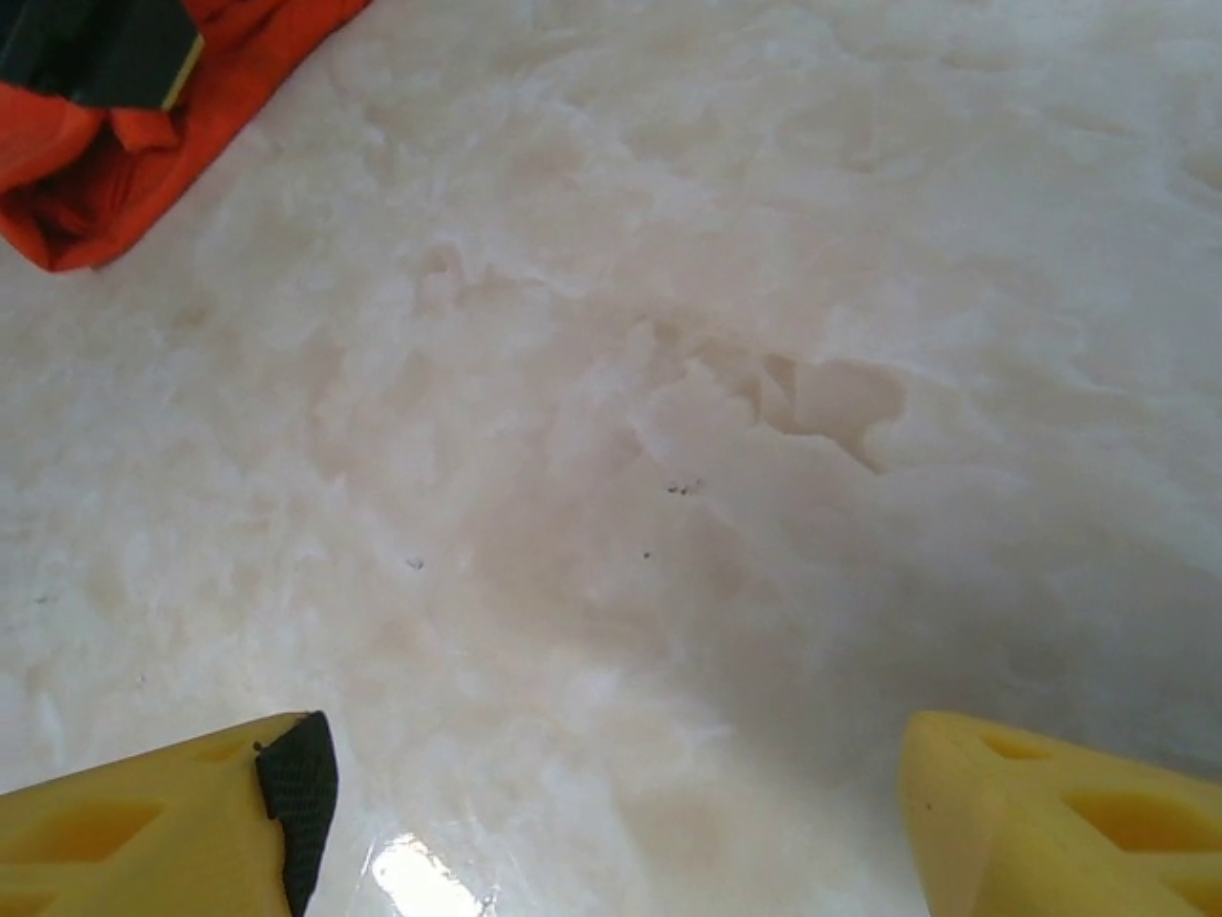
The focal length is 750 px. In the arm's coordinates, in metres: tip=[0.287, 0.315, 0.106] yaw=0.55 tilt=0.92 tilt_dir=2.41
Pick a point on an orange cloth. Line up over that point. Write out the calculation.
Orange cloth: at (90, 176)
Spot straight below the gripper: (754, 773)
Gap right in the picture ≈ -0.272 m
Gap up in the picture ≈ 0.252 m
Picture right, in the arm's axes = (cos(yaw), sin(yaw)) = (cos(0.55), sin(0.55)) = (0.853, 0.523)
Picture up, in the arm's axes = (-sin(yaw), cos(yaw)) = (-0.523, 0.853)
Move = gap right * picture right + gap up * picture up = -0.272 * (0.853, 0.523) + 0.252 * (-0.523, 0.853) = (-0.364, 0.073) m
Target = tip + move = (0.287, 0.315) + (-0.364, 0.073) = (-0.077, 0.388) m
Length of the move = sqrt((-0.364)^2 + 0.073^2) = 0.371 m
Lined up already (within 0.02 m)? 0.371 >= 0.02, so no
